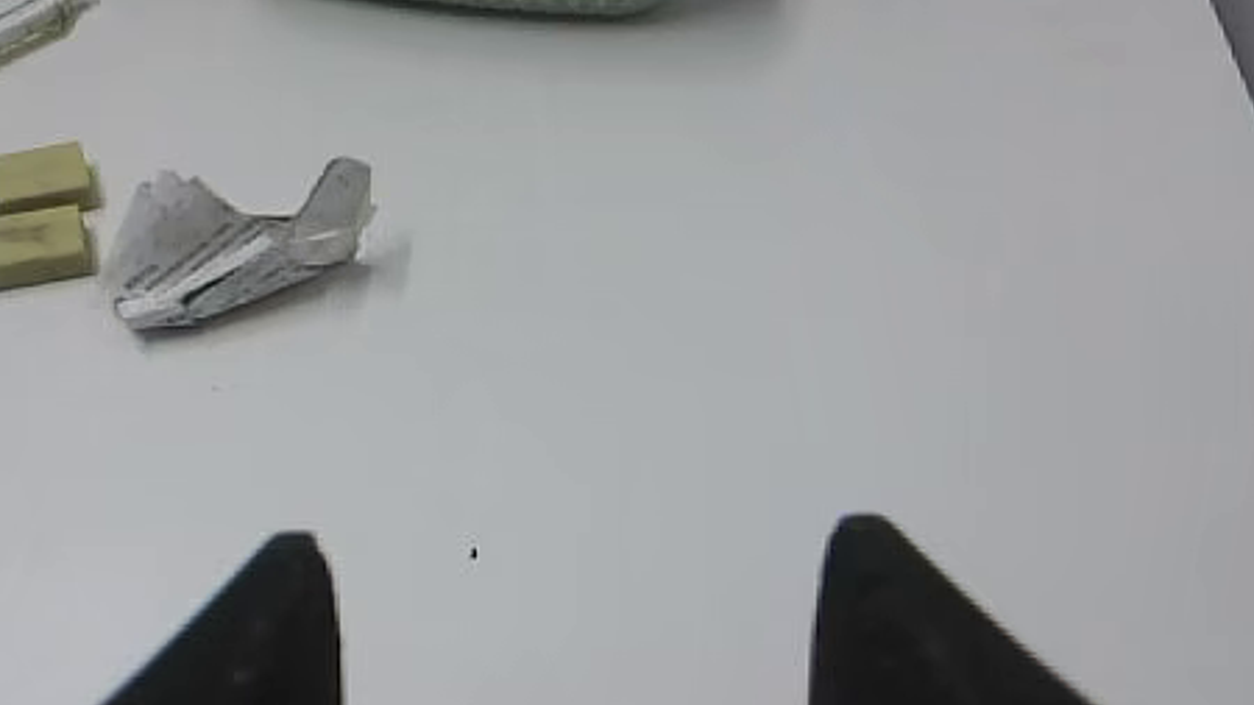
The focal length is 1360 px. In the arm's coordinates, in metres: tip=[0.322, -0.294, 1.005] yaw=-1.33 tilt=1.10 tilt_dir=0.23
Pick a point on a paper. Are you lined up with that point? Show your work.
Paper: pixel (232, 246)
Spot straight below the gripper: below the image
Offset right in the image ≈ -0.093 m
Offset up in the image ≈ 0.225 m
Image right, in the arm's axes = (cos(yaw), sin(yaw)) = (cos(-1.33), sin(-1.33)) = (0.238, -0.971)
Image up, in the arm's axes = (-sin(yaw), cos(yaw)) = (0.971, 0.238)
Move = offset right × image right + offset up × image up = -0.093 × (0.238, -0.971) + 0.225 × (0.971, 0.238) = (0.196, 0.144) m
New position = tip + move = (0.322, -0.294) + (0.196, 0.144) = (0.518, -0.150) m
Length of the move = √(0.196² + 0.144²) = 0.243 m
Lined up (within 0.02 m)? 0.243 ≥ 0.02, so no
